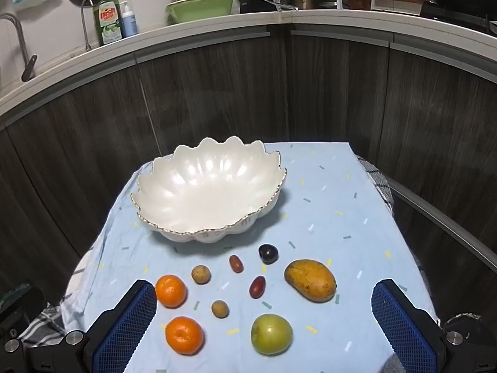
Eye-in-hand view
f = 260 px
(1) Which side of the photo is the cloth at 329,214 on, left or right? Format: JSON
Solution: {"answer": "right"}
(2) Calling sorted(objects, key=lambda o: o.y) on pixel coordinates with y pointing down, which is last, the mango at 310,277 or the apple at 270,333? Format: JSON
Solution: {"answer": "the apple"}
